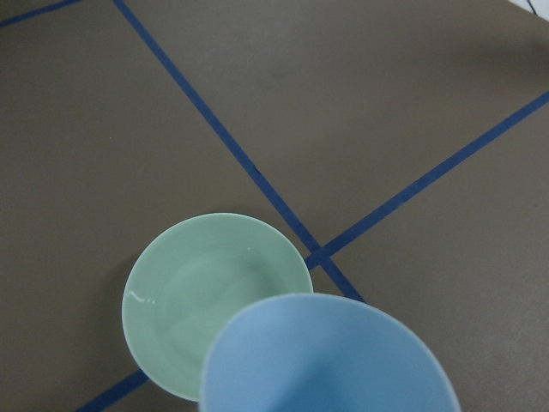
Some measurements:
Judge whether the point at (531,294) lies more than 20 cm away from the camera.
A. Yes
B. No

A

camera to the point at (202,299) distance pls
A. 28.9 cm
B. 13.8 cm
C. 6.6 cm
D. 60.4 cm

A

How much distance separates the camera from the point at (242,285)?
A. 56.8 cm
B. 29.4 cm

B

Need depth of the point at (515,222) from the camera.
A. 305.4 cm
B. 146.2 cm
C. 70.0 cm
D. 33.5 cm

D

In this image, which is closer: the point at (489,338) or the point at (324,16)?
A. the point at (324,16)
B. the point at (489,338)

B

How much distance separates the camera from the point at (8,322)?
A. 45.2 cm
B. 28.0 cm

B

